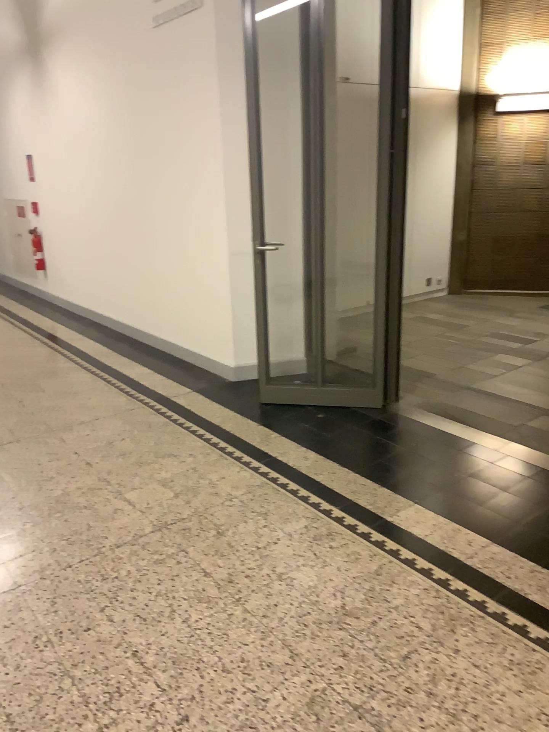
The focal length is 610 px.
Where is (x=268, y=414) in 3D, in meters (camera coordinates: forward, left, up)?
(3.88, 0.03, -0.36)

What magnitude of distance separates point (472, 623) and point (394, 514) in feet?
2.29

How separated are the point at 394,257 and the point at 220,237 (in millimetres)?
1286

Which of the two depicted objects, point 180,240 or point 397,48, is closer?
point 397,48

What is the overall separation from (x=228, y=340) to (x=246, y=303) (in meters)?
0.32

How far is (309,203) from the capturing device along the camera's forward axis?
3.77 metres

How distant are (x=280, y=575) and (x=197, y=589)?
0.32 meters

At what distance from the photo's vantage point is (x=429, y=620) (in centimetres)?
208

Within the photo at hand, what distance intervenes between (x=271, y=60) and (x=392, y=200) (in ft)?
4.36

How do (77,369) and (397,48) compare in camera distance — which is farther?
(77,369)

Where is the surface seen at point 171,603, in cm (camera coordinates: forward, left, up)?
(220, 37, -88)

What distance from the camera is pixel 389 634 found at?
2023 millimetres

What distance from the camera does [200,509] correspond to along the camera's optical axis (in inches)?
111

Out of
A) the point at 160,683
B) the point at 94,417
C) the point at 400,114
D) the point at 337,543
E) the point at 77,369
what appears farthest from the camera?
the point at 77,369

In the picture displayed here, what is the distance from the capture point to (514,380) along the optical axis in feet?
14.2

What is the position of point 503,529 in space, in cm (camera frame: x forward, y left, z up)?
(258, -97, -72)

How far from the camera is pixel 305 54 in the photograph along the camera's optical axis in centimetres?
400

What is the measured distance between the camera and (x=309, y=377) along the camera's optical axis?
13.5 ft

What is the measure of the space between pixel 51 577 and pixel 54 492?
2.33 ft

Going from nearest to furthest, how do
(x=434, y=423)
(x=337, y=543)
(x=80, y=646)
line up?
(x=80, y=646)
(x=337, y=543)
(x=434, y=423)

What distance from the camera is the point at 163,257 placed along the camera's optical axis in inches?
197

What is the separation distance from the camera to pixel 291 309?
4441 mm

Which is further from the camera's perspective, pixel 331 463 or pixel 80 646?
pixel 331 463
